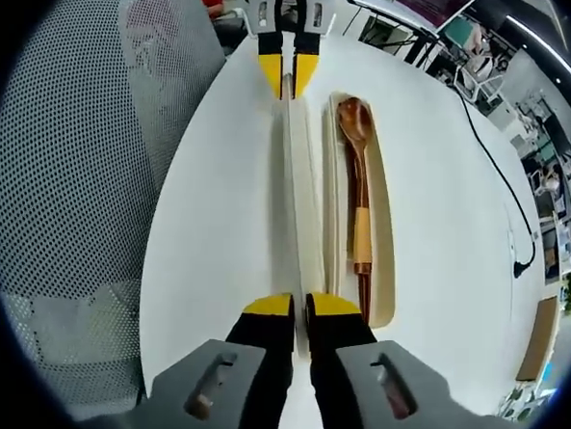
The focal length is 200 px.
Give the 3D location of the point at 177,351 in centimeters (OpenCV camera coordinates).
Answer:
(-8.7, 11.0, 11.8)

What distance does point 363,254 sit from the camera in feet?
0.485

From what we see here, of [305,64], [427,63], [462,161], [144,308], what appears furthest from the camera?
[427,63]

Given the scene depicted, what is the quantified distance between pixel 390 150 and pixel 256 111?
16.4 cm

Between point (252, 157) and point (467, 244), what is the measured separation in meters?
0.293

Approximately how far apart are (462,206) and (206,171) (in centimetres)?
33.0

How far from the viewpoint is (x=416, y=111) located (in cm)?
26.4

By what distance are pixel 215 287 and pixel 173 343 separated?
0.064 meters

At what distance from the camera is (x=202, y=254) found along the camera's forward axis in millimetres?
148

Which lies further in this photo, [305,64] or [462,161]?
[462,161]

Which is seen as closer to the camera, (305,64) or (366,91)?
(305,64)

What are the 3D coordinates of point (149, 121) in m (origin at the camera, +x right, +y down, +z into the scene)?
(-0.134, -0.087, 0.150)

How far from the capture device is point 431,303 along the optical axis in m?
0.159

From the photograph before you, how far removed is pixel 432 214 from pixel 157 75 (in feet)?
1.119

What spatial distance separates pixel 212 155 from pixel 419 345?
0.281m

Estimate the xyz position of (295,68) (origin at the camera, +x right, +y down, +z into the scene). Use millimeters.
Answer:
(7, -135, 154)

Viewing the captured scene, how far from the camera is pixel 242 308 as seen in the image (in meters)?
0.139

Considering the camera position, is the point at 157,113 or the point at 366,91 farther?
the point at 366,91

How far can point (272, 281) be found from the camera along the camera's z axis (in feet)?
0.489

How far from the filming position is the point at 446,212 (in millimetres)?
201

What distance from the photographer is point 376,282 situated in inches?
5.84

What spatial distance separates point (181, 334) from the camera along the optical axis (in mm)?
124

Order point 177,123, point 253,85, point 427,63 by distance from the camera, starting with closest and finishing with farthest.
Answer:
point 177,123 < point 253,85 < point 427,63
